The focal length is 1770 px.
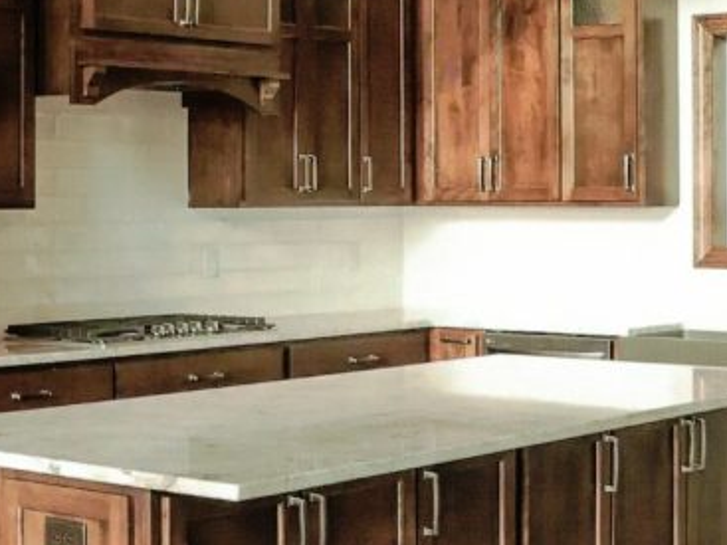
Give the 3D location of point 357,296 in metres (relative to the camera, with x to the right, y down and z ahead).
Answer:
(-0.03, 0.11, 8.29)

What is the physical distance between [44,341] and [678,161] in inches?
112

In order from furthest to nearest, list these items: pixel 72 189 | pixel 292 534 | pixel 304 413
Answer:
pixel 72 189 → pixel 304 413 → pixel 292 534

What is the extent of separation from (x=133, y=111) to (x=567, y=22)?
1.86 m

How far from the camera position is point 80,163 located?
6875 millimetres

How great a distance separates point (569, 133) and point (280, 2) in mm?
1368

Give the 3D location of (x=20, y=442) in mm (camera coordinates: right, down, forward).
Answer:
(-728, 361, 3783)

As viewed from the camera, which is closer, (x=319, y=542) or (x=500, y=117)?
(x=319, y=542)

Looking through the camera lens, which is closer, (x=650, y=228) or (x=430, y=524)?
(x=430, y=524)

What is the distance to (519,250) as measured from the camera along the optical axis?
26.5ft

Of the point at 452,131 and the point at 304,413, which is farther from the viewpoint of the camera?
the point at 452,131

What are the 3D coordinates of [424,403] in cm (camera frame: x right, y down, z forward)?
(16, 33, 456)

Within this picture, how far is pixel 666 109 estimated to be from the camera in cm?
745

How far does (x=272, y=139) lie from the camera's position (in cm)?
726

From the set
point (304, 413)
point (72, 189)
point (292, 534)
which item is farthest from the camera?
point (72, 189)

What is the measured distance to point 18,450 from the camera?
3.66m

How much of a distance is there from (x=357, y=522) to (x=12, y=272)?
3106 mm

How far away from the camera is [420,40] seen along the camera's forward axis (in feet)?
25.8

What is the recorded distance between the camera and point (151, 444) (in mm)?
3767

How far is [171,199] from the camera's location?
731cm

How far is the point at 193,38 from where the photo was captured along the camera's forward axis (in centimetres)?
647

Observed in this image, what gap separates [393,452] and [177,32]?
9.91 feet

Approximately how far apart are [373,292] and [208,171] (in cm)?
140
